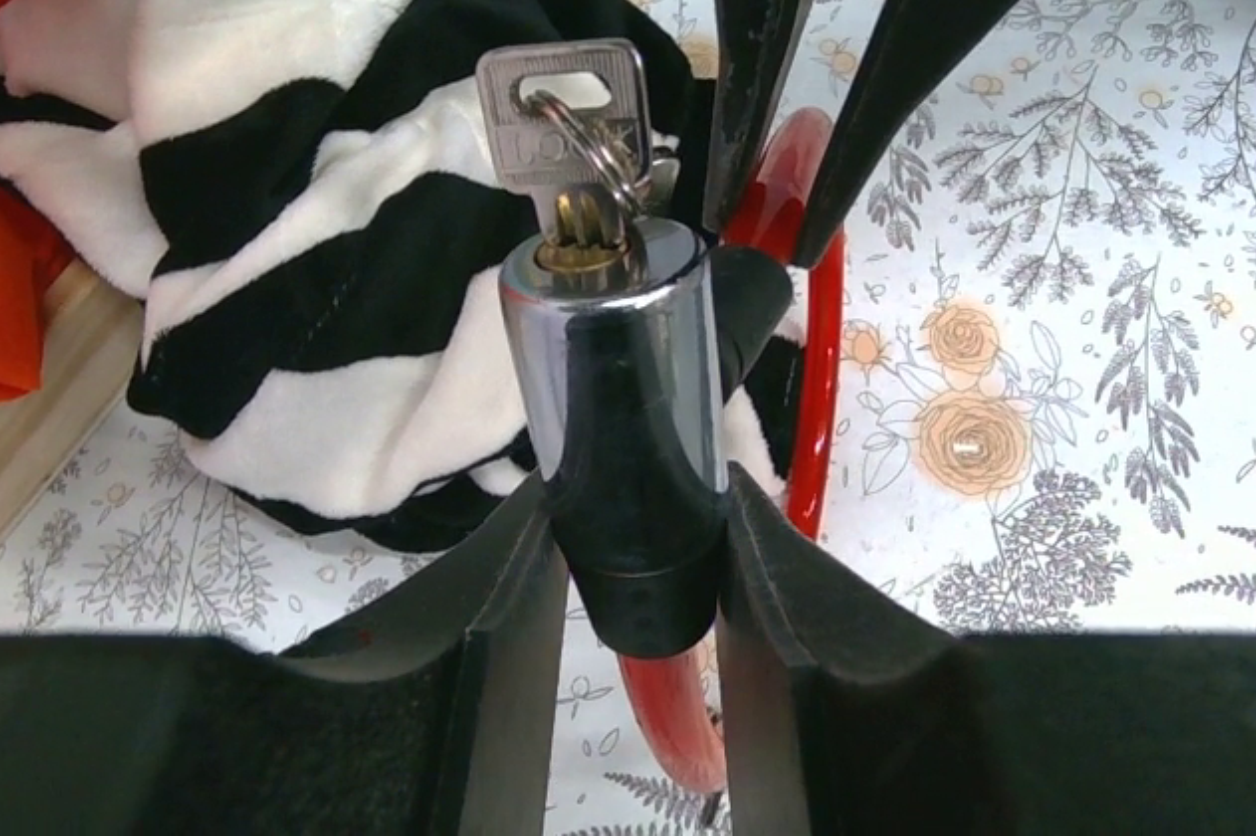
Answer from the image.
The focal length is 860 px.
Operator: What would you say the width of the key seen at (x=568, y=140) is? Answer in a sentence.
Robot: The real-world width of the key seen at (x=568, y=140) is close to 1.8 centimeters.
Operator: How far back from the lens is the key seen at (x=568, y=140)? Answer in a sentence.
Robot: The distance between the lens and the key seen at (x=568, y=140) is 9.7 centimeters.
